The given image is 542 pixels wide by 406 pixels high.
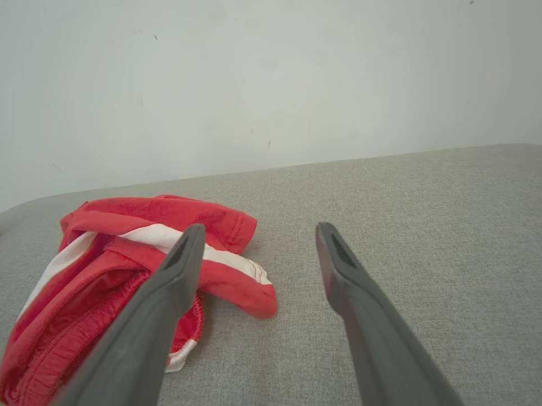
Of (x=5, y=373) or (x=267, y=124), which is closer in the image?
(x=5, y=373)

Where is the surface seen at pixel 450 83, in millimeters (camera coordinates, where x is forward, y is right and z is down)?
(530, 339, -226)

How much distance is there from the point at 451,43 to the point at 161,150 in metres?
0.634

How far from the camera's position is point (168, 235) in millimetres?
190

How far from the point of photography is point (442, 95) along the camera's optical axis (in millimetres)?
540

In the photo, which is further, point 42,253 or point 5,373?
point 42,253

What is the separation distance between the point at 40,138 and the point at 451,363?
93.8 cm

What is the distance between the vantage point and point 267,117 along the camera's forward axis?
0.608 meters

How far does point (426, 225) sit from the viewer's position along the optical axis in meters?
0.263

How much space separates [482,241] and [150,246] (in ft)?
0.890

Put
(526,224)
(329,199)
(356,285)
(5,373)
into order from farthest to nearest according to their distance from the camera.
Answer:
(329,199)
(526,224)
(5,373)
(356,285)

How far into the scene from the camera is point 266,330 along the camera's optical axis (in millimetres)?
197

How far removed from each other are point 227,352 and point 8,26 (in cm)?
84.1

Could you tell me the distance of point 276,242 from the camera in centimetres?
27.7

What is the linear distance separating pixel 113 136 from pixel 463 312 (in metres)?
0.753

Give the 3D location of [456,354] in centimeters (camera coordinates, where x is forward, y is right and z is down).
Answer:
(15.9, 11.4, 9.3)

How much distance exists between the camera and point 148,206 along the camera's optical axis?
8.68 inches

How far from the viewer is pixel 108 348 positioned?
0.059 m

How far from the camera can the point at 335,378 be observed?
6.36 inches

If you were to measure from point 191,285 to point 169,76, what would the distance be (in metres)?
0.619

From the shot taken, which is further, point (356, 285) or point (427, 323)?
point (427, 323)

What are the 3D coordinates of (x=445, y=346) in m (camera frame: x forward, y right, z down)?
(0.165, 0.110, 0.091)

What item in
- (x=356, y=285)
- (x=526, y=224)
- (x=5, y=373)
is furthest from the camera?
(x=526, y=224)
